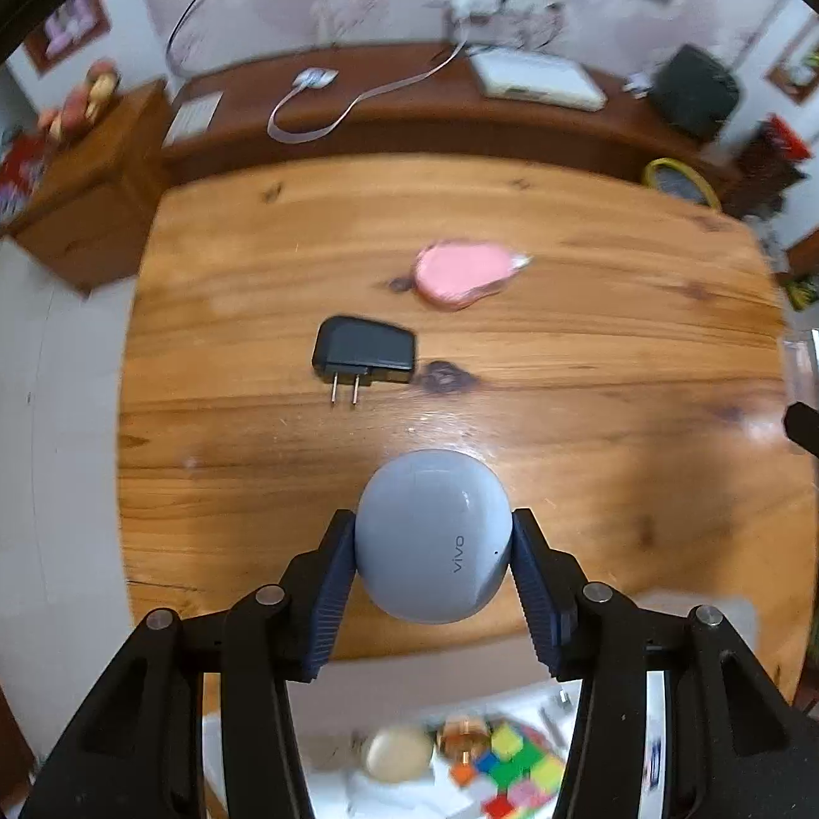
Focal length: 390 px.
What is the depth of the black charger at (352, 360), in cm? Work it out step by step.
Actual size ≈ 6.1 cm
Edge pixels: (311, 359), (416, 362)
Size in pixels = √((416 − 311)² + (362 − 359)²) = 105 px
Distance from the camera = focal length × actual size / size in pixels = 390 × 6.1 / 105 = 22.7 cm
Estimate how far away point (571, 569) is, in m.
0.08
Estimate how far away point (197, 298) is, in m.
0.23
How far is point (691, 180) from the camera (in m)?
0.81
